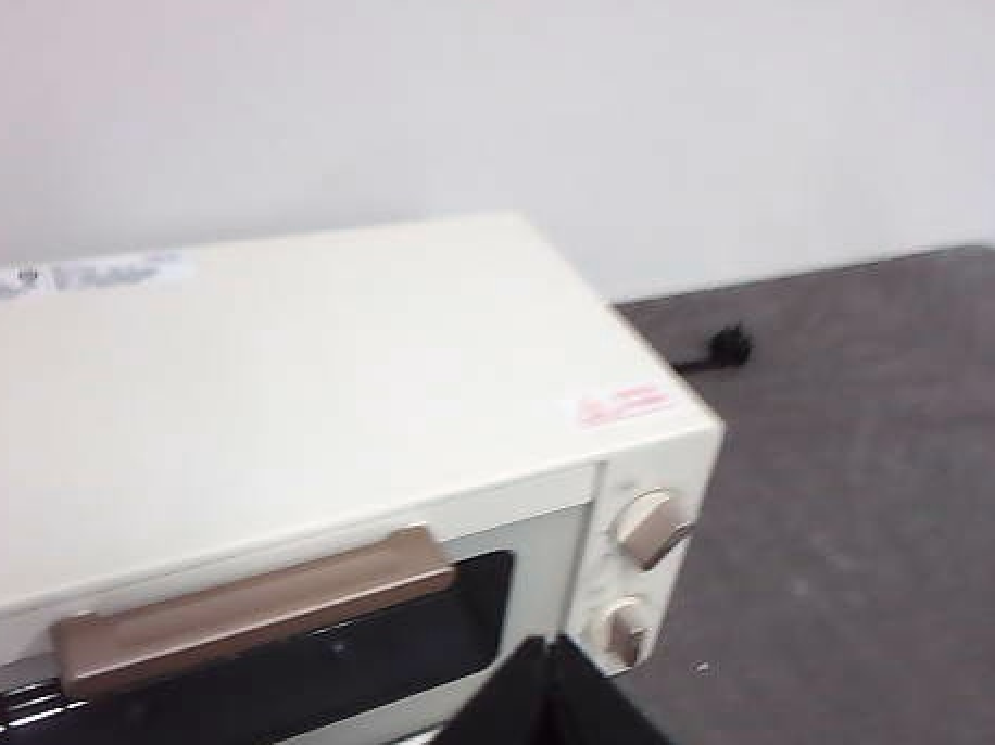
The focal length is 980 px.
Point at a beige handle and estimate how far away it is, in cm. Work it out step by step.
Pixel: (250, 611)
Opposite edges: (58, 664), (448, 560)
Size in the image = sqrt((448 - 58)^2 + (664 - 560)^2) = 404 px
Physical size: about 13.2 cm
Depth = focal length * physical size / size in the image = 980 * 13.2 / 404 = 32.0 cm
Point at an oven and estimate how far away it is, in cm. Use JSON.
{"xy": [229, 405], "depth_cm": 39.9}
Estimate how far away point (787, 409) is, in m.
0.81
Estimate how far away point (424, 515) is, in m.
0.38
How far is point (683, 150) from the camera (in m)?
0.83
